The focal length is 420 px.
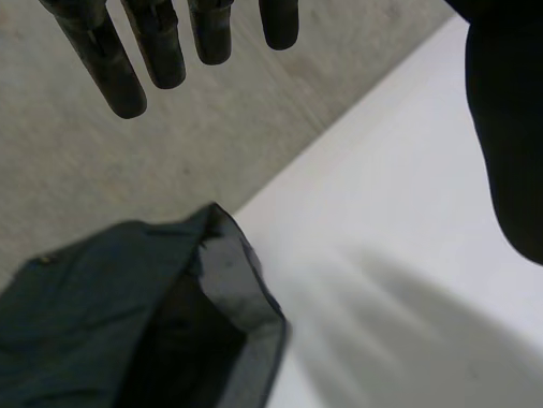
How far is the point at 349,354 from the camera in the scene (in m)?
0.248

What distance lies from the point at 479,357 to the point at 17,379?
0.864 feet

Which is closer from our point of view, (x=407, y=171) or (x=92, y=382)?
(x=92, y=382)

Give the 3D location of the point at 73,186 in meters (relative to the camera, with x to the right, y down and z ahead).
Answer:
(-0.285, -0.026, 0.621)

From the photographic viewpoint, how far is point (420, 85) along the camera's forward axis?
1.750ft

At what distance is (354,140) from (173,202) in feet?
0.962

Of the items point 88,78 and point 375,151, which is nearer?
point 375,151

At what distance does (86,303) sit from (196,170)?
367mm

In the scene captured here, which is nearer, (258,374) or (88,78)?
(258,374)

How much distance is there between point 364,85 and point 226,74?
0.226 m

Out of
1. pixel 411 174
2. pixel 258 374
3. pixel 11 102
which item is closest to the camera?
pixel 258 374

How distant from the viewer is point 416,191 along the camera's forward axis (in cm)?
33.3

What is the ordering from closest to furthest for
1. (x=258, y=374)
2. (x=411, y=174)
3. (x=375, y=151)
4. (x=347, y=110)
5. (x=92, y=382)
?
(x=92, y=382), (x=258, y=374), (x=411, y=174), (x=375, y=151), (x=347, y=110)

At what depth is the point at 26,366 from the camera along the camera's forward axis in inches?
10.78

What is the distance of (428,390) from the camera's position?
7.66 inches

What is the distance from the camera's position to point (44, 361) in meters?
0.273

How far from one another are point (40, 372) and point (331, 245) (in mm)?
229

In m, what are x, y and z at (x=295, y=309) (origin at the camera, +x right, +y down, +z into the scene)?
(0.019, 0.082, 0.324)

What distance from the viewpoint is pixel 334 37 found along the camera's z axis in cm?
66.6

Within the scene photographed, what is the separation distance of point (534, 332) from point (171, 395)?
0.727 feet

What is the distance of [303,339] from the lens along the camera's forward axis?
28.9 cm

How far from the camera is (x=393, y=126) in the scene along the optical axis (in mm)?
483

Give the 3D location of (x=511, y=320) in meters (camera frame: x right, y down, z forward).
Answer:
(0.114, 0.055, 0.192)
